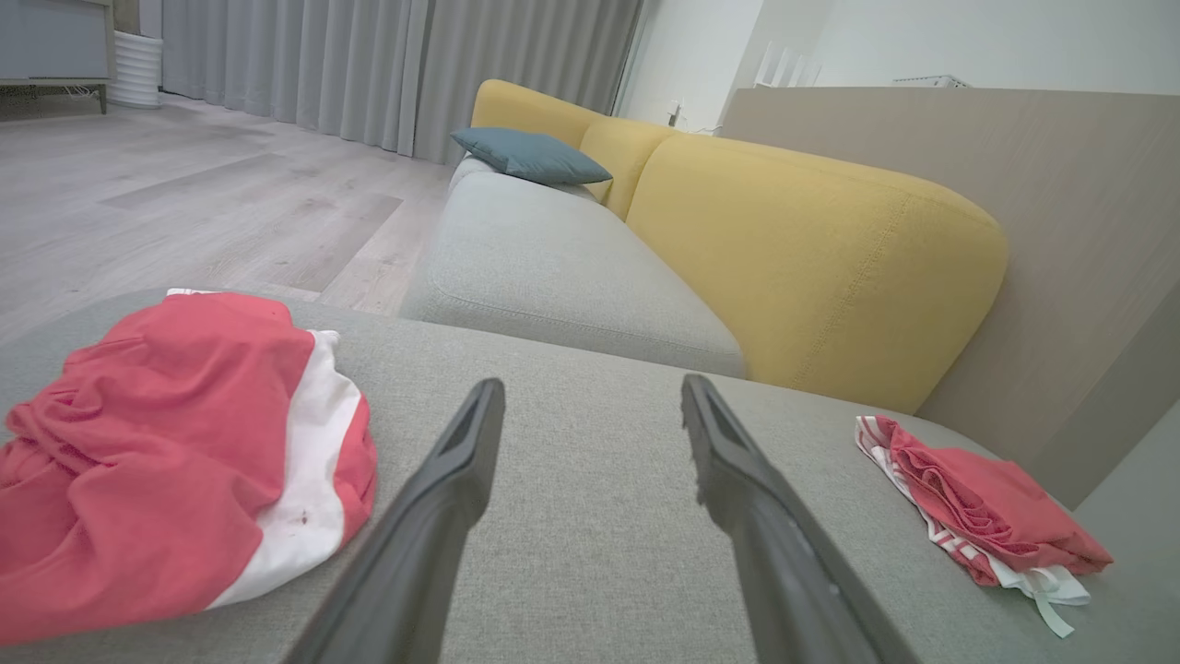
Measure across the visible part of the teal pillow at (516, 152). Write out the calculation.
Physical span ≈ 65.8 cm
Opposite edges: (450, 136), (611, 176)
Span in pixels = √((611 - 450)² + (176 - 136)²) = 166 px
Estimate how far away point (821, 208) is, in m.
0.74
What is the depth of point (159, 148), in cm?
181.7
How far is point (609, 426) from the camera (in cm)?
36.2
